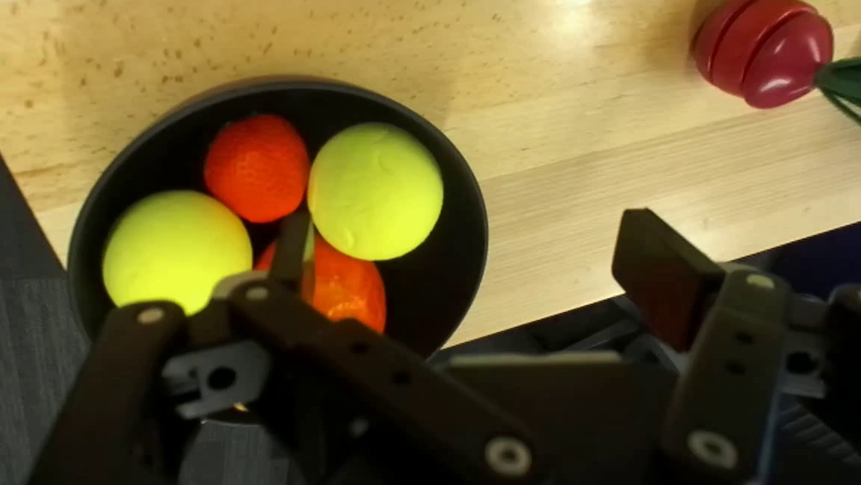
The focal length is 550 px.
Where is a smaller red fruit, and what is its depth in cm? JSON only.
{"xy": [256, 167], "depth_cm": 22.2}
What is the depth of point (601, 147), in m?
0.319
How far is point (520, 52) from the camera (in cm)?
27.5
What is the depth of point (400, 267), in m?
0.299
